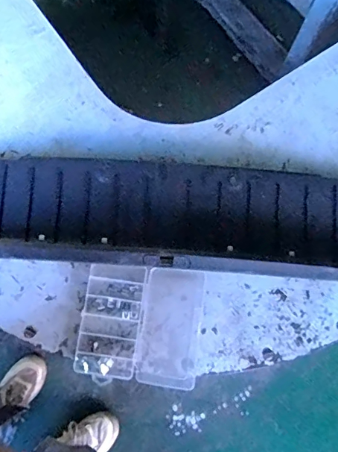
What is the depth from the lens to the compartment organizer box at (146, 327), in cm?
74.7
